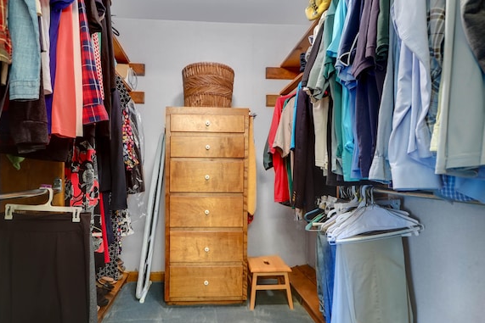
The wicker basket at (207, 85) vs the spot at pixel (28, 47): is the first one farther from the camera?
yes

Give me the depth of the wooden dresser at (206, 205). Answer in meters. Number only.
1.968

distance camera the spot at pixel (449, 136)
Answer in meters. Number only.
0.803

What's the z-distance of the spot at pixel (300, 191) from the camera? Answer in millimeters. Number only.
1665

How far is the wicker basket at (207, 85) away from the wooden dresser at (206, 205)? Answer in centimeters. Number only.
79.8

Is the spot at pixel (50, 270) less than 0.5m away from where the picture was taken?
no

